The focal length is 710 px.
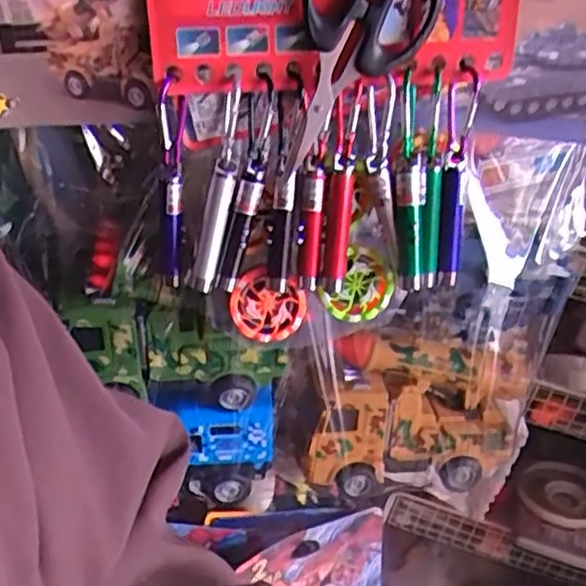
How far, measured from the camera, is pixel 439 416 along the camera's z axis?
1.620ft

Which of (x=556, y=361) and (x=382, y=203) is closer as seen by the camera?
(x=382, y=203)

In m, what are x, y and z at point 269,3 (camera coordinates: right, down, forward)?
(-0.011, -0.134, 0.341)

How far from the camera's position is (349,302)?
0.393 m

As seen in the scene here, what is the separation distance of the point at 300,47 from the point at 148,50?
73mm

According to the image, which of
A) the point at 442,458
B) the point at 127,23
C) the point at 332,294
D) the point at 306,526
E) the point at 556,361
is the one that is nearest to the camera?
the point at 127,23

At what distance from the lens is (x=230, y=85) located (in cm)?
34.9

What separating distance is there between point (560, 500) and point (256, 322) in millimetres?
398

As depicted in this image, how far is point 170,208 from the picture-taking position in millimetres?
376

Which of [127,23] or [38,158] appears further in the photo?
[38,158]

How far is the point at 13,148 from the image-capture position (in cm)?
38.9

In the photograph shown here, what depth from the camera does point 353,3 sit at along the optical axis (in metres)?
0.333

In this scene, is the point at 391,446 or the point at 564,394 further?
the point at 564,394

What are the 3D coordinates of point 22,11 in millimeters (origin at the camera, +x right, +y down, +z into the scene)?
(-124, -128, 335)

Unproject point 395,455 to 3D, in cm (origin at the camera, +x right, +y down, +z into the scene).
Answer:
(7.3, 11.6, 50.2)

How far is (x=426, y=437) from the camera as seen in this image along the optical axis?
49.3 cm

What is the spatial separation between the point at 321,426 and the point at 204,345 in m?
0.101

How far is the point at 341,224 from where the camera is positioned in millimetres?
375

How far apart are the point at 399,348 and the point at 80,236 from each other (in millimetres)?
217

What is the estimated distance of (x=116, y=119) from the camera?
378 mm

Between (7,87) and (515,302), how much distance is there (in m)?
0.305

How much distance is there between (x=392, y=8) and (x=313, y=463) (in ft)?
0.966

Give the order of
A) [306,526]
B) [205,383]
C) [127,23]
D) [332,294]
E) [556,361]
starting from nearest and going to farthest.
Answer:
[127,23] → [332,294] → [205,383] → [306,526] → [556,361]
